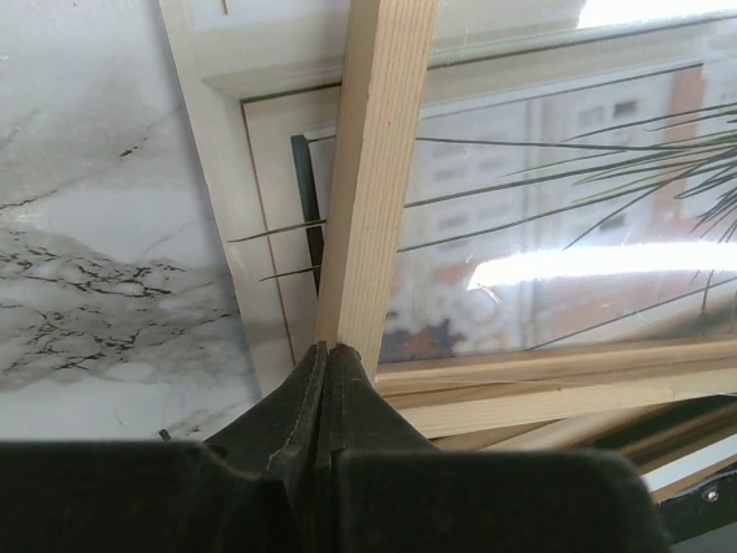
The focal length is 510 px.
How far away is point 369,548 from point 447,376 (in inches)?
6.43

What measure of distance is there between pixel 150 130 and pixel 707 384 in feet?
0.770

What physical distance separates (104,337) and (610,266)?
0.187 metres

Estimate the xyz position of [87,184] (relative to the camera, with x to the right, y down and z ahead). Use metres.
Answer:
(-0.074, -0.024, 0.132)

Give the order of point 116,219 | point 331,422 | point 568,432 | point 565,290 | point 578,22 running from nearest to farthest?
point 331,422 → point 116,219 → point 578,22 → point 565,290 → point 568,432

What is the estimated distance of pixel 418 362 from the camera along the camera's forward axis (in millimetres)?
189

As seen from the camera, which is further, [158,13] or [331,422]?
[158,13]

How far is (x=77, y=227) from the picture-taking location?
5.30 inches

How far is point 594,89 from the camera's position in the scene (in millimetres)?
172

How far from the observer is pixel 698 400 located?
0.274 metres

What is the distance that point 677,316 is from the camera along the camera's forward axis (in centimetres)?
23.6

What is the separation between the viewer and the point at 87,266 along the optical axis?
0.139m

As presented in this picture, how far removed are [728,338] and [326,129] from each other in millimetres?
220

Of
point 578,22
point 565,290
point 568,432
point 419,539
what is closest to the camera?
point 419,539

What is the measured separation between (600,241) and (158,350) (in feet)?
0.545

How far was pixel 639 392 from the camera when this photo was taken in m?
0.206

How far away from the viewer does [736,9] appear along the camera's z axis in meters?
0.181

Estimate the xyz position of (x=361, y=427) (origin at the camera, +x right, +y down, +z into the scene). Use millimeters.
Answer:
(-1, 25, 84)

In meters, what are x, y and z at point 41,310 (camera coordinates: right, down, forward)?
(-0.092, 0.009, 0.139)

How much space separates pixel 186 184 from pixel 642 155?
0.526 ft

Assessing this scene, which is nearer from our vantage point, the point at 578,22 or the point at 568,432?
the point at 578,22

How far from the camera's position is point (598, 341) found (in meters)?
0.222
